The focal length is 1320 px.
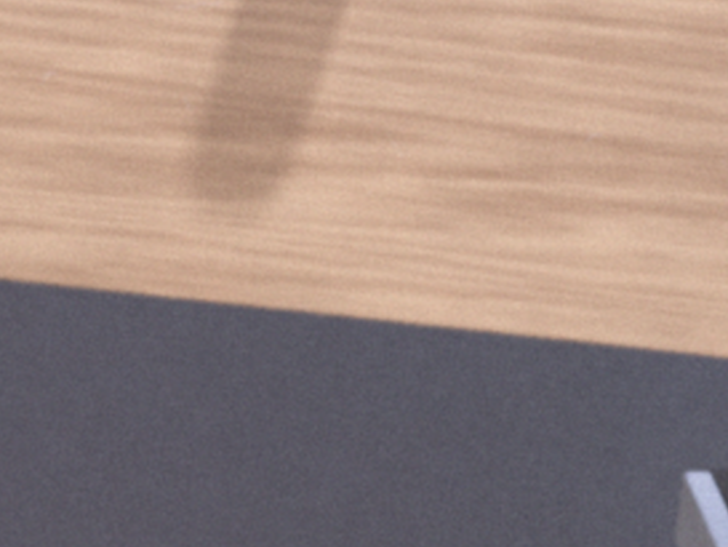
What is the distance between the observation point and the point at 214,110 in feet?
1.49

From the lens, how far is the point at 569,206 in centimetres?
47.5

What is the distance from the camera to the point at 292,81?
1.474ft

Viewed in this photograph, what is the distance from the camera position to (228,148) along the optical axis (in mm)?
462

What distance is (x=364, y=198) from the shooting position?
47.3 centimetres

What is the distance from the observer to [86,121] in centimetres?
45.6
